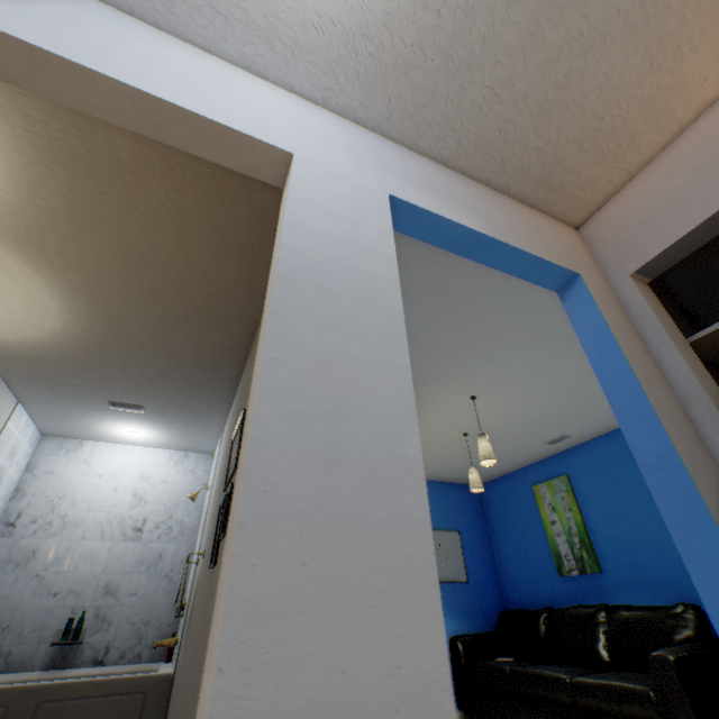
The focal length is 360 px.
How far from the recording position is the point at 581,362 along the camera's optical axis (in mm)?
2785

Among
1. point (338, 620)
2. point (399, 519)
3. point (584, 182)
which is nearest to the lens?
point (338, 620)

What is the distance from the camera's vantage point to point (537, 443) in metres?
4.17

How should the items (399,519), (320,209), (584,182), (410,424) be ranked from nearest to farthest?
1. (399,519)
2. (410,424)
3. (320,209)
4. (584,182)

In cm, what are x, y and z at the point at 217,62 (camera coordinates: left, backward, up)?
(47, -118, 98)

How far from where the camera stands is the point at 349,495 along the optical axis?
1.90 feet

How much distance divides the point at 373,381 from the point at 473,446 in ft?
12.6

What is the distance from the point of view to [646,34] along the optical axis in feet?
3.87

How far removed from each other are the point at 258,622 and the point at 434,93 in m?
1.59

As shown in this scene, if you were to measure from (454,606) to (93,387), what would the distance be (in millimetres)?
4600

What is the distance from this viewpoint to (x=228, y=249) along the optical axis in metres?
1.83

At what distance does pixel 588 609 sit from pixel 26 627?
495cm

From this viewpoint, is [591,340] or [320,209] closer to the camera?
[320,209]

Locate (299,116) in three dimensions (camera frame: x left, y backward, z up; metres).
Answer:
(0.20, -1.22, 0.83)

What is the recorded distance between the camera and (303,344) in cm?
71

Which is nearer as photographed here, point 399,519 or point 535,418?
point 399,519

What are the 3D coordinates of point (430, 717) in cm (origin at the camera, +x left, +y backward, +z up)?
(-9, -47, -46)

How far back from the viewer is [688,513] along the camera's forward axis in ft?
3.31

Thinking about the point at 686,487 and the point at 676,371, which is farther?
the point at 676,371

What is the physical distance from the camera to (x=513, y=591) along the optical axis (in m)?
4.59

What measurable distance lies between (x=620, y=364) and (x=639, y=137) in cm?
95

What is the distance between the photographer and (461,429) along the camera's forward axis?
3.79 meters

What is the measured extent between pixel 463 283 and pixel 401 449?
161cm
